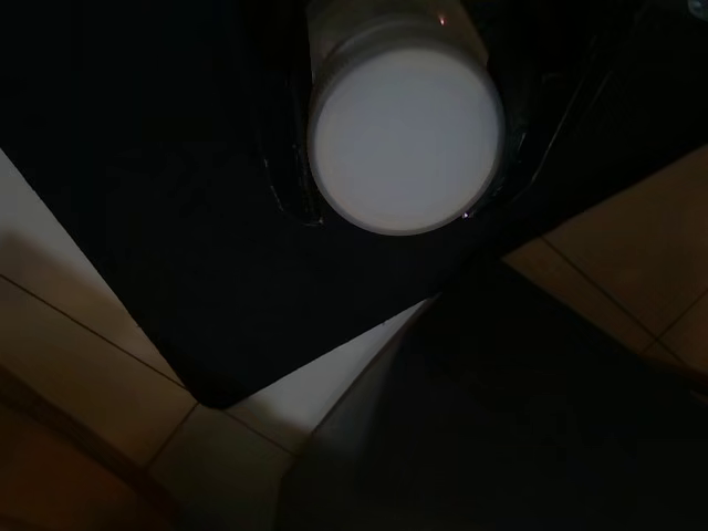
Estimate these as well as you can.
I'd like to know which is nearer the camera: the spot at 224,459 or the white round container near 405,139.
The white round container near 405,139 sits closer.
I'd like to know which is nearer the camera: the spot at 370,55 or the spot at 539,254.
The spot at 370,55 sits closer.
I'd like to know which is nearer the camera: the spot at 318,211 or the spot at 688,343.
The spot at 318,211 sits closer.
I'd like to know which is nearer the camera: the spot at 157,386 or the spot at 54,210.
The spot at 54,210 sits closer.
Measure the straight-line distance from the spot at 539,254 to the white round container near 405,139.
About 0.745 meters apart.
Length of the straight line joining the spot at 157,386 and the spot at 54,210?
Around 0.336 meters, point to point.
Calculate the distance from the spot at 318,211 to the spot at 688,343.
1.010 meters or so.
